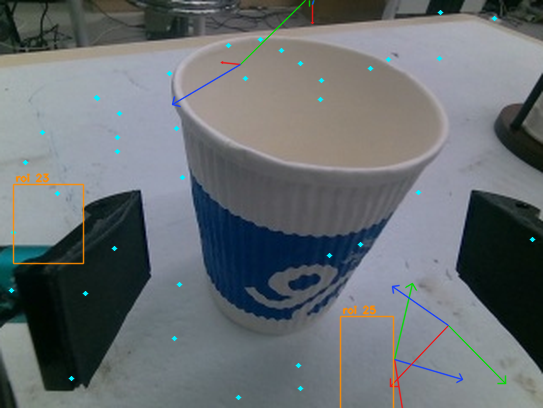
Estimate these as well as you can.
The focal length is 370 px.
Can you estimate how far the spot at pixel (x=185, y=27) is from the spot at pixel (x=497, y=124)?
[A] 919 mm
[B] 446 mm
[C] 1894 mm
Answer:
[A] 919 mm
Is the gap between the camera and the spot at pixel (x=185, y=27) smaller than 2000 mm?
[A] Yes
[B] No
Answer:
[A] Yes
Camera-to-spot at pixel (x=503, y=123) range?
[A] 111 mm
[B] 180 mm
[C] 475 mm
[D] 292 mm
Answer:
[D] 292 mm
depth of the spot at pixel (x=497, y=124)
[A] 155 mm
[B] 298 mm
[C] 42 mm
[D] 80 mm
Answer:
[B] 298 mm
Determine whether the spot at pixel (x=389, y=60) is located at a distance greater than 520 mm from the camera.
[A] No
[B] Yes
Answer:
[A] No
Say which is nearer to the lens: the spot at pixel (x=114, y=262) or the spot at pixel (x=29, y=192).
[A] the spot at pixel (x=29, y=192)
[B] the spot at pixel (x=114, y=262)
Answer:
[B] the spot at pixel (x=114, y=262)
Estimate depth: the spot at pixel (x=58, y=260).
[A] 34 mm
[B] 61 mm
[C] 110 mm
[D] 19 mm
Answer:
[B] 61 mm
